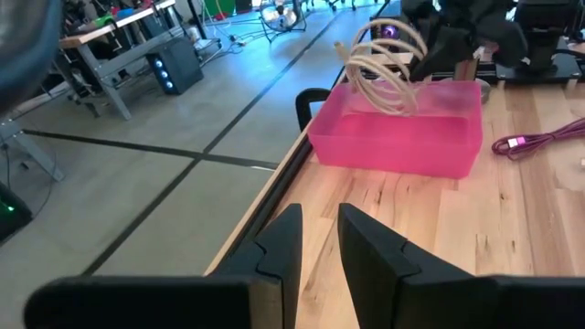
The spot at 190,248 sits 158 cm from the camera.
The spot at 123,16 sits 309 cm from the camera.
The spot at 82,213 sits 204 cm from the camera.
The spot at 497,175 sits 42 cm from the camera.
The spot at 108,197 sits 211 cm from the camera.
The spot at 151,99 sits 345 cm from the camera.
